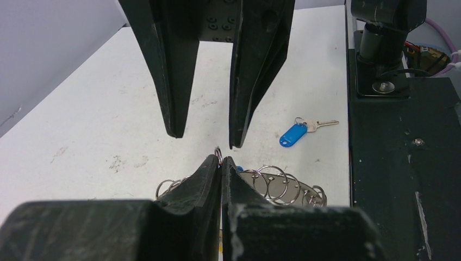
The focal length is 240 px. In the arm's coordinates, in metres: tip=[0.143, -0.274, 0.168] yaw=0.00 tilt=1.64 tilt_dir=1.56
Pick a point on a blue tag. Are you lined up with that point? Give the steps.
Blue tag: pixel (297, 131)
Where the gripper would land, going straight down: (254, 243)
Gap right in the image ≈ 0.074 m
Gap up in the image ≈ 0.148 m
Image right, in the arm's axes = (cos(yaw), sin(yaw)) = (cos(0.00), sin(0.00)) = (1.000, 0.000)
Image up, in the arm's axes = (-sin(yaw), cos(yaw)) = (0.000, 1.000)
Move = gap right * image right + gap up * image up = 0.074 * (1.000, 0.000) + 0.148 * (0.000, 1.000) = (0.074, 0.148) m
Goal = tip + move = (0.143, -0.274) + (0.074, 0.148) = (0.217, -0.126) m
Distance to move = sqrt(0.074^2 + 0.148^2) = 0.165 m
Lined up (within 0.02 m)? 0.165 >= 0.02, so no
